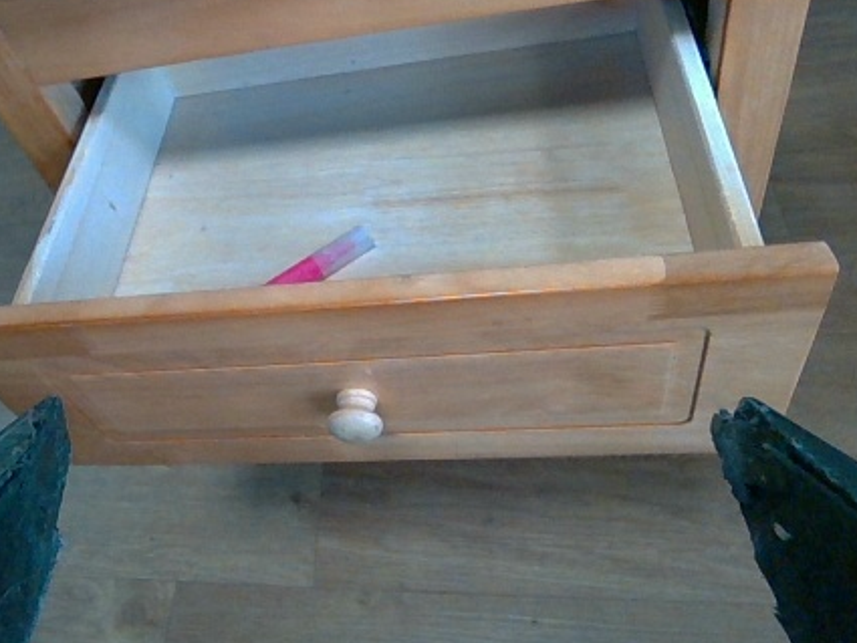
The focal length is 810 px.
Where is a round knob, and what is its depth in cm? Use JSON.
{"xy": [357, 424], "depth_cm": 34.6}
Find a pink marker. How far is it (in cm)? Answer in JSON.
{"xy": [339, 252], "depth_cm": 46.3}
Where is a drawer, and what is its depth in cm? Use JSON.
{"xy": [571, 289], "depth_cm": 28.9}
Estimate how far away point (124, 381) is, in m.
0.372
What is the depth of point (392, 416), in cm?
37.1
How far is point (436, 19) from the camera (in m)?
0.404
